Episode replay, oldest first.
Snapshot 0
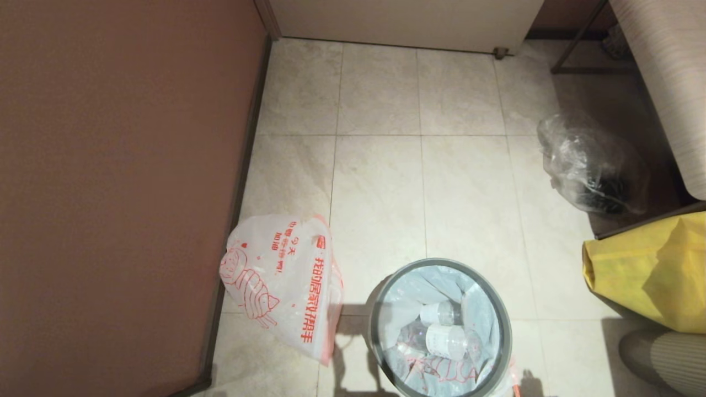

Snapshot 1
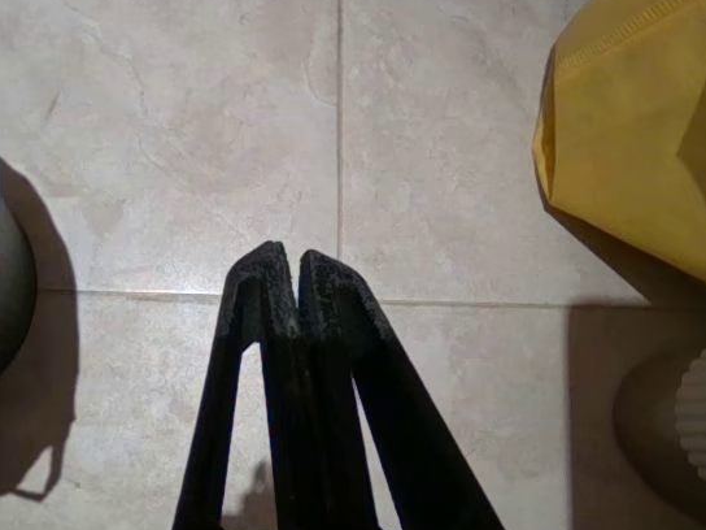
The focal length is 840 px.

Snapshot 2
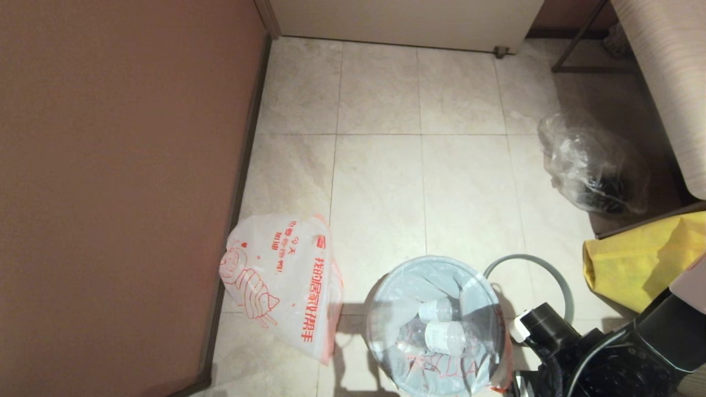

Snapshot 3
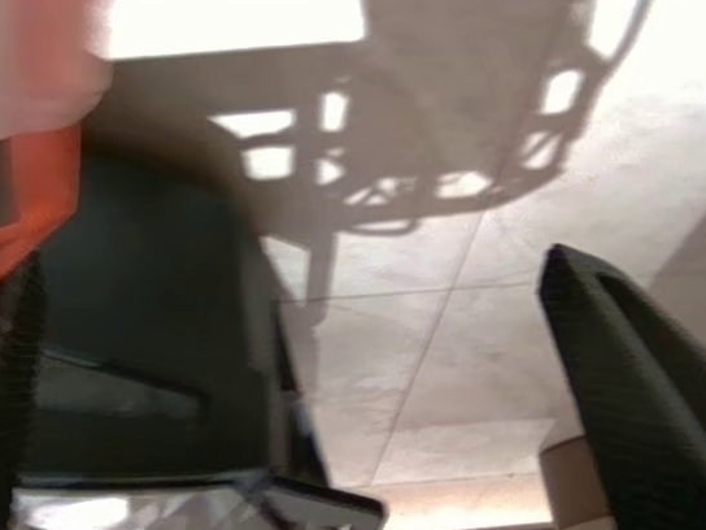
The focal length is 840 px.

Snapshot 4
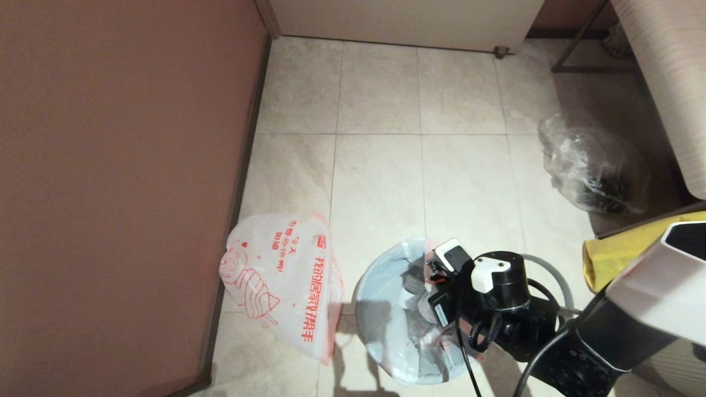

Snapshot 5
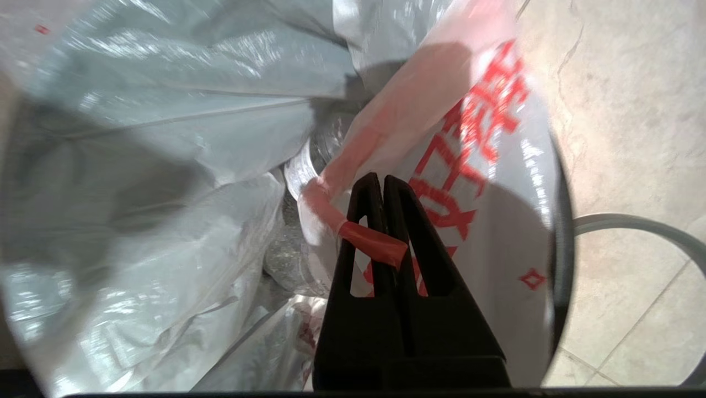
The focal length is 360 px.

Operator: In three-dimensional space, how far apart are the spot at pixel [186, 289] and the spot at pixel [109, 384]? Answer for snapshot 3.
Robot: The distance from the spot at pixel [186, 289] to the spot at pixel [109, 384] is 3.6 inches.
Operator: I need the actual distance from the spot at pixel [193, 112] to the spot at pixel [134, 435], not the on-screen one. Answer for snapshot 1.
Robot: The estimated distance from the spot at pixel [134, 435] to the spot at pixel [193, 112] is 10.1 inches.
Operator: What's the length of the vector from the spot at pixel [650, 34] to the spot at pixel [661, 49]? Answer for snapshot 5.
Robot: The segment joining the spot at pixel [650, 34] and the spot at pixel [661, 49] has a length of 0.7 inches.
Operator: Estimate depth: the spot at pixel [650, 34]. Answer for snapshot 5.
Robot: Looking through the camera, the spot at pixel [650, 34] is about 13.8 inches away.
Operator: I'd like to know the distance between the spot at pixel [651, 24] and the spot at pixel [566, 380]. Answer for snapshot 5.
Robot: The spot at pixel [651, 24] and the spot at pixel [566, 380] are 15.8 inches apart.
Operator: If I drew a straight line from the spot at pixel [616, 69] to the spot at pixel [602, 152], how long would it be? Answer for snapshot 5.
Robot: A string stretched from the spot at pixel [616, 69] to the spot at pixel [602, 152] would measure 3.3 inches.
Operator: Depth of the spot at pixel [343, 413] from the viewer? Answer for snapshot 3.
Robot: The estimated depth of the spot at pixel [343, 413] from the camera is 33.9 inches.
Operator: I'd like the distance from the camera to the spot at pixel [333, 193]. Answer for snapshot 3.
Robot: The range from the camera to the spot at pixel [333, 193] is 21.6 inches.
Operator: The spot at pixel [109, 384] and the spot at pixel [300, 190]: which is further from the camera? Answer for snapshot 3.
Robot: Between the spot at pixel [109, 384] and the spot at pixel [300, 190], the greater distance from the camera belongs to the spot at pixel [300, 190].
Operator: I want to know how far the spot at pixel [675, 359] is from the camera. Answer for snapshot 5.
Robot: In camera coordinates, the spot at pixel [675, 359] has a depth of 15.8 inches.
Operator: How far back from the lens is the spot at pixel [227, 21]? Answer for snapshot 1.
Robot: The camera is separated from the spot at pixel [227, 21] by 26.8 inches.
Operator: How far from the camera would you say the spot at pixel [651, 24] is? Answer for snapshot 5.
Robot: From the look of it, the spot at pixel [651, 24] is 13.8 inches from the camera.
